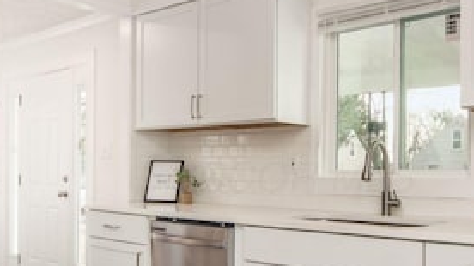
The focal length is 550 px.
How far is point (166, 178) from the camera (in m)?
3.941
